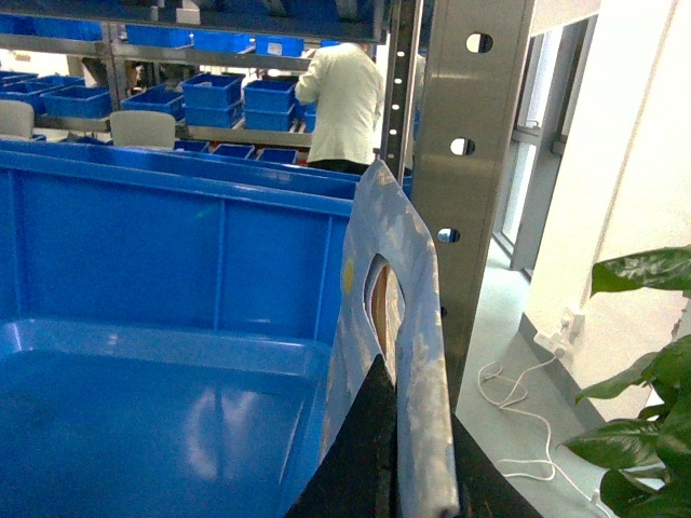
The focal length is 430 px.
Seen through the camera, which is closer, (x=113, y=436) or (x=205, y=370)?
(x=113, y=436)

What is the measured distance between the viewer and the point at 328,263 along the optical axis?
408 millimetres

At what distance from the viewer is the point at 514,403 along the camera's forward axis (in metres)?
1.697

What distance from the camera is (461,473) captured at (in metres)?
0.065

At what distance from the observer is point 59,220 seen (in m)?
0.394

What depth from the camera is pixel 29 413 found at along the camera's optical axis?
0.331 metres

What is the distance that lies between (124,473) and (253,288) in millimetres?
181

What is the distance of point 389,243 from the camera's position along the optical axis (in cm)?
11.2

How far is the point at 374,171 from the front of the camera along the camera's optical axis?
146 mm

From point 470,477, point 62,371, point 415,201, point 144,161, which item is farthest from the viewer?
point 144,161

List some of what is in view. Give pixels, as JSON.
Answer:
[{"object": "pale bag", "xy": [405, 324]}]

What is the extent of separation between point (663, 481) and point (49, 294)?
1.201m

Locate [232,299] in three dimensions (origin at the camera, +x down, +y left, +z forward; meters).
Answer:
(0.030, 0.117, 0.417)

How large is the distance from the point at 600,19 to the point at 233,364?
1603 millimetres

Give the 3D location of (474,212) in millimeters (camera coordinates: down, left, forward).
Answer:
(-32, -68, 247)

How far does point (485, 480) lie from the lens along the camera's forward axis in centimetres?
6.4
